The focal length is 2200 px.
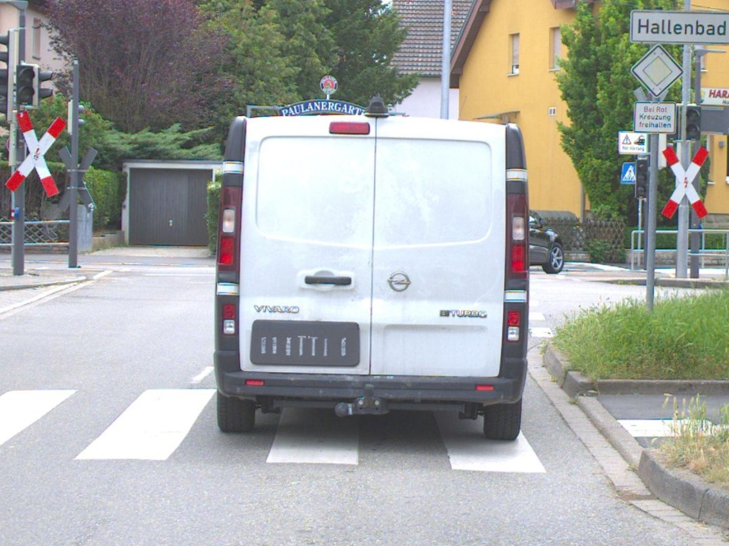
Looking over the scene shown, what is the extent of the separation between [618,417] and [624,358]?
5.22 ft

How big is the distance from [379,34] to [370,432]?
62.5m

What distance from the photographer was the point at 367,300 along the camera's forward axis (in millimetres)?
12309

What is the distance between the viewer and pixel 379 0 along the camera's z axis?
77167 millimetres

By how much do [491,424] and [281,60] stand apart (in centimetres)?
5753

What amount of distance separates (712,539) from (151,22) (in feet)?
188

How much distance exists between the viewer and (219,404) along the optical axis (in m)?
15.0

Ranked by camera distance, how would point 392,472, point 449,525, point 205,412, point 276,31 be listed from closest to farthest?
1. point 449,525
2. point 392,472
3. point 205,412
4. point 276,31

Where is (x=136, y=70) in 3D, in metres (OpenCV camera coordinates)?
(-6.77, -6.00, 65.59)

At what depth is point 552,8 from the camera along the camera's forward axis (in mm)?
68361

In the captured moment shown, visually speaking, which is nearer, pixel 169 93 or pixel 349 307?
pixel 349 307

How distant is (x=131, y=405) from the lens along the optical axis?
15.1 metres

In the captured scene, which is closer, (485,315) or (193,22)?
(485,315)

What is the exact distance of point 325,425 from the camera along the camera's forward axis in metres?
13.9

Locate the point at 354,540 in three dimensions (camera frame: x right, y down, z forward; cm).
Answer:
(-4, 115, 957)

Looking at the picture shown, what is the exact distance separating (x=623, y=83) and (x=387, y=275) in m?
51.0

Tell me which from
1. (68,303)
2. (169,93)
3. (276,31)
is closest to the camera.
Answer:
(68,303)

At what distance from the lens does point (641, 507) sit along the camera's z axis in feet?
35.4

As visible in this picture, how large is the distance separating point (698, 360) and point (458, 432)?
3.09 meters

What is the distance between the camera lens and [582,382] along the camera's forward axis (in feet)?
55.6

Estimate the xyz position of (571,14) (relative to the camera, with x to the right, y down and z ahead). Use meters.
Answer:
(6.35, -7.86, 67.01)

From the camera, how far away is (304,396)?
12304 mm
